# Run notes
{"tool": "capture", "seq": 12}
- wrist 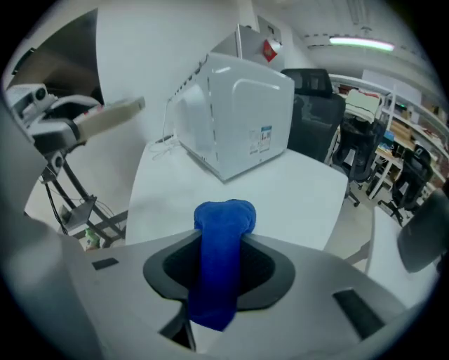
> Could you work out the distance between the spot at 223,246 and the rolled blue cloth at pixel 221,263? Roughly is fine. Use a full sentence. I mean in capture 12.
The straight-line distance between the spot at 223,246 and the rolled blue cloth at pixel 221,263 is 16 mm.
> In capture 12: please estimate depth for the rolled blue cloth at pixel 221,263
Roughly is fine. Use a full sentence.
The estimated depth of the rolled blue cloth at pixel 221,263 from the camera is 76 mm.
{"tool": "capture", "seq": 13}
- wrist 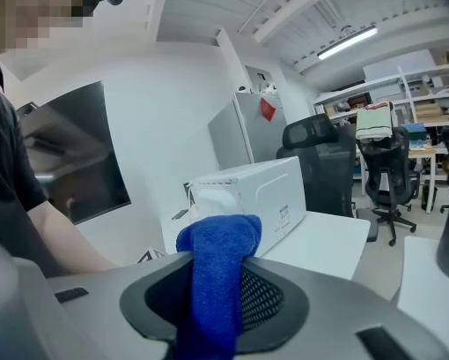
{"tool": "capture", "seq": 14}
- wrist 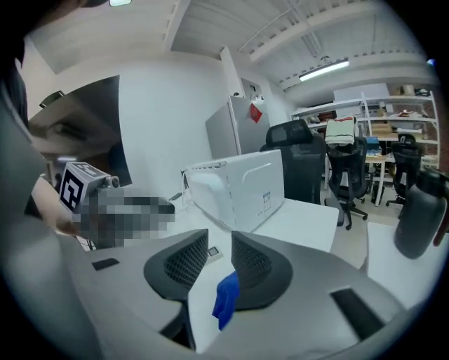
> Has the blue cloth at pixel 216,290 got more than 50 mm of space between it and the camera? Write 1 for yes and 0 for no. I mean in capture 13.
1
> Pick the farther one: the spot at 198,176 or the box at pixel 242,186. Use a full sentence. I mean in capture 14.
Looking at the spot at 198,176 and the box at pixel 242,186, the one further back is the spot at 198,176.
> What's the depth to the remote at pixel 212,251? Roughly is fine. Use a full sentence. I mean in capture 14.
As far as I can tell, the remote at pixel 212,251 is 290 mm from the camera.
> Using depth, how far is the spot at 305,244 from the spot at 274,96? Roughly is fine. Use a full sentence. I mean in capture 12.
The straight-line distance between the spot at 305,244 and the spot at 274,96 is 321 mm.
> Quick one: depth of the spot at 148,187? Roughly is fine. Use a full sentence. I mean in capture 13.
From where the picture was taken, the spot at 148,187 is about 1039 mm away.
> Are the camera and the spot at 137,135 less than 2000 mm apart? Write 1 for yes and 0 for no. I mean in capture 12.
1
